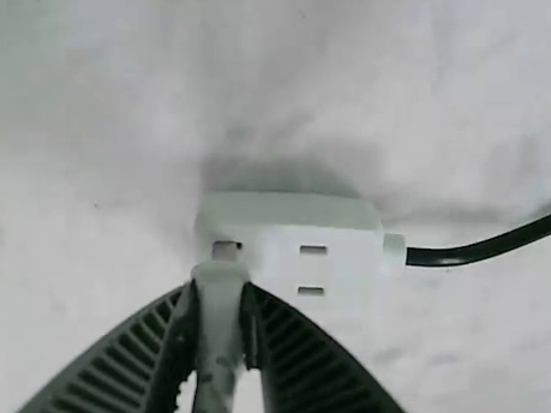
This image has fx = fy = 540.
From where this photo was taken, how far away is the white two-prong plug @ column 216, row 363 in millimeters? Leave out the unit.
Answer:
119
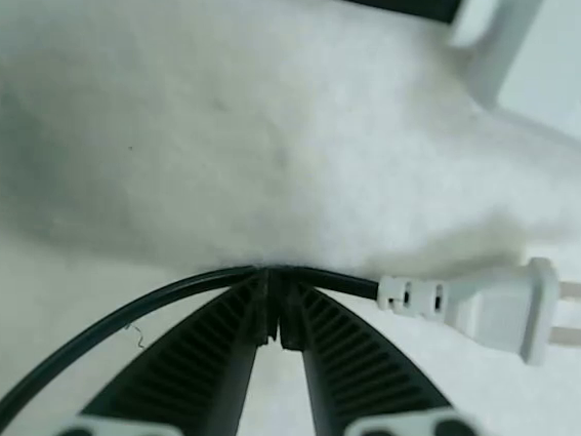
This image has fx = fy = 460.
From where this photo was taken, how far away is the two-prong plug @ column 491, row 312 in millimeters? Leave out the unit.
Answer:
128
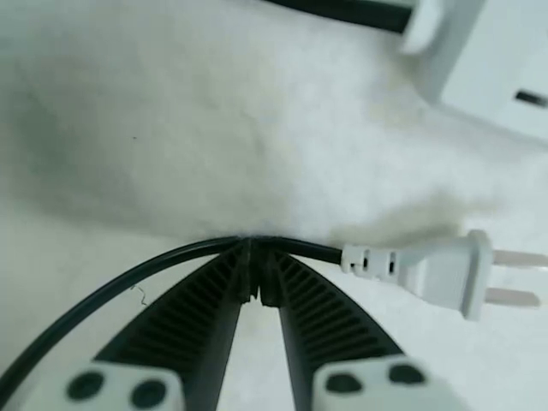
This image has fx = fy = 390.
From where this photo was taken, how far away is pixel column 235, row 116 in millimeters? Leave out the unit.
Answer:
123
